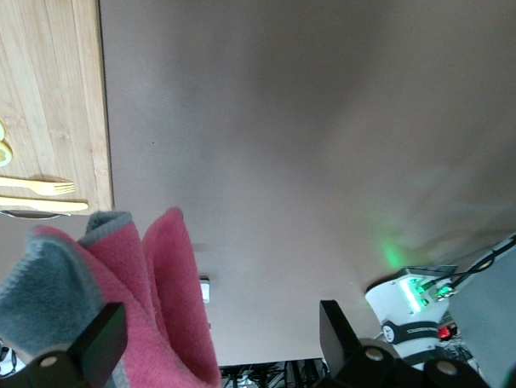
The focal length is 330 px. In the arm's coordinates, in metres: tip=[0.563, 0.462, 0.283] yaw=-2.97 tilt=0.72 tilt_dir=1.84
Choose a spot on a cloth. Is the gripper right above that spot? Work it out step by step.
Cloth: pixel (186, 358)
Going straight down, the gripper lands at: (211, 49)
Gap right in the image ≈ -0.025 m
Gap up in the image ≈ -0.046 m
Image right, in the arm's axes = (cos(yaw), sin(yaw)) = (cos(-2.97), sin(-2.97)) = (-0.985, -0.171)
Image up, in the arm's axes = (-sin(yaw), cos(yaw)) = (0.171, -0.985)
Move = gap right × image right + gap up × image up = -0.025 × (-0.985, -0.171) + (-0.046) × (0.171, -0.985) = (0.017, 0.050) m
Goal = tip + move = (0.563, 0.462) + (0.017, 0.050) = (0.580, 0.512) m
Distance to move = √(0.017² + 0.050²) = 0.053 m
Lined up (within 0.02 m)? 0.053 ≥ 0.02, so no
